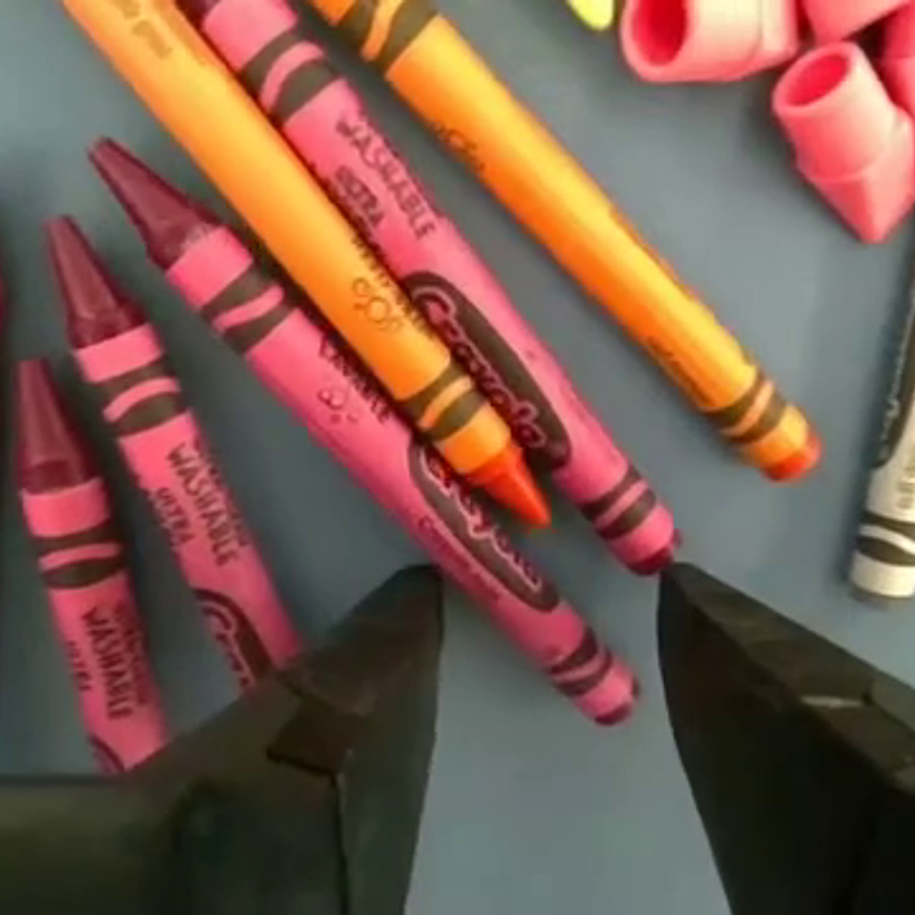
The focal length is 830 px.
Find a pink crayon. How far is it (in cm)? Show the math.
Position in the image: (308, 372)
Edges: (94, 146), (630, 710)
Size in the image = √((630 − 94)² + (710 − 146)²) = 778 px
Real size ≈ 9.1 cm
Distance from the camera = focal length × real size / size in the image = 830 × 9.1 / 778 = 9.7 cm
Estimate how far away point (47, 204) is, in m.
0.084
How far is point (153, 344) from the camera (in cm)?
8.6
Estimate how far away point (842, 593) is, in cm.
11.9
